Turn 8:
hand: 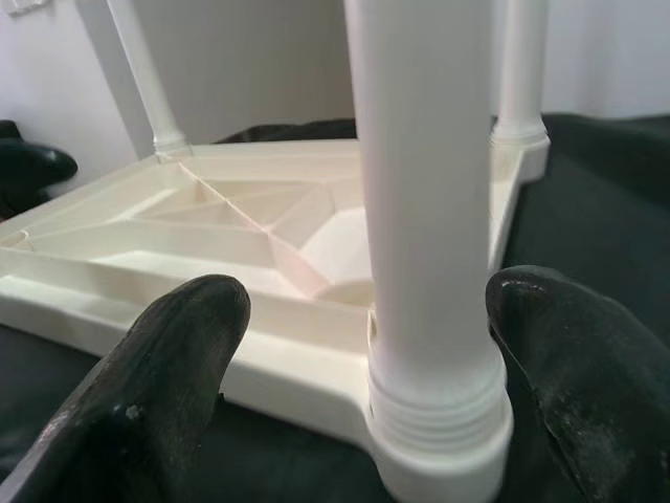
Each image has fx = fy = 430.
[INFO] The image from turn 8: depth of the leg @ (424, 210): 0.114 meters
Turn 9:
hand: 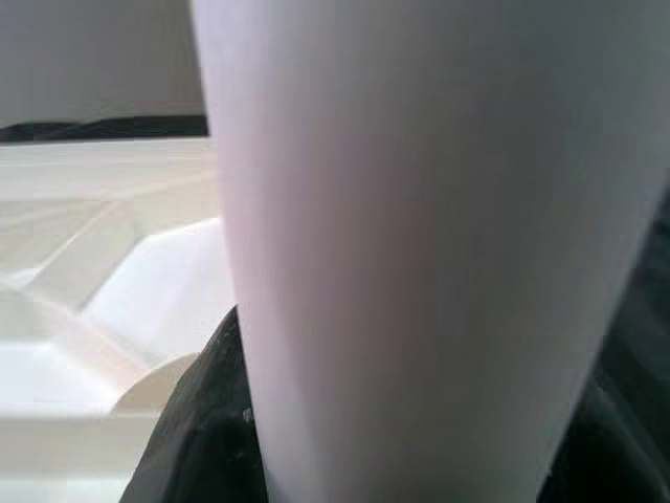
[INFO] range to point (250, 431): 0.061 meters
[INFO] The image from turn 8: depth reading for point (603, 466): 0.062 meters
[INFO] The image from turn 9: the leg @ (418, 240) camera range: 0.047 meters
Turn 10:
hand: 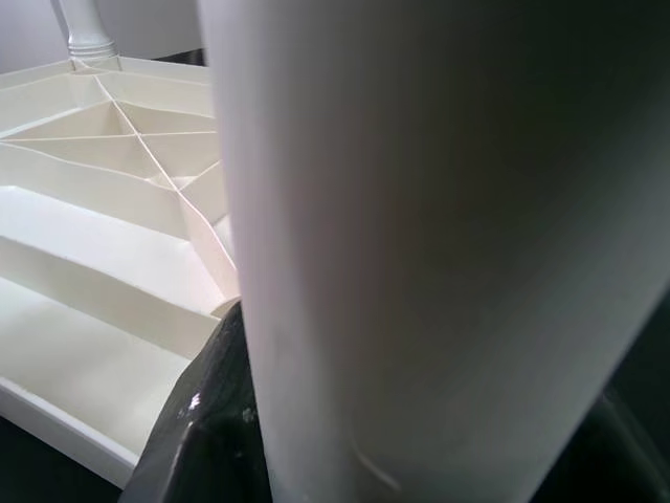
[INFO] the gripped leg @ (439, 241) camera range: 0.048 meters
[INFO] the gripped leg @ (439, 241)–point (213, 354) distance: 0.039 meters
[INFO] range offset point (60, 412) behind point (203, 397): 0.064 meters
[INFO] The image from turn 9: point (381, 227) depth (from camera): 0.047 meters
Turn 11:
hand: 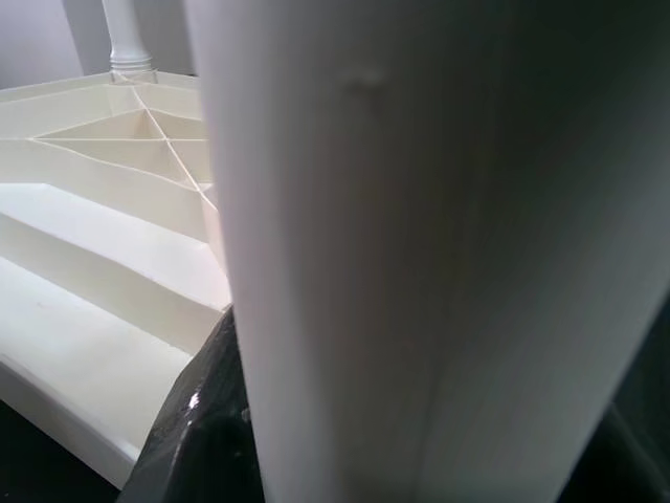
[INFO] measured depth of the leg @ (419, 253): 0.051 meters
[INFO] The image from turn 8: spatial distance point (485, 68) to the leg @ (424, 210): 0.039 meters
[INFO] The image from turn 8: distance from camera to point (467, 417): 0.137 meters
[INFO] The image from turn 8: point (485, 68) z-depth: 0.107 meters
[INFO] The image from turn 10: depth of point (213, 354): 0.065 meters
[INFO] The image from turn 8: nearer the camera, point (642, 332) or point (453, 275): point (642, 332)
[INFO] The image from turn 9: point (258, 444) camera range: 0.062 meters
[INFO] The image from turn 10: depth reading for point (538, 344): 0.057 meters
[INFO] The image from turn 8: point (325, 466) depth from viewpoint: 0.177 meters
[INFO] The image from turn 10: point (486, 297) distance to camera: 0.051 meters
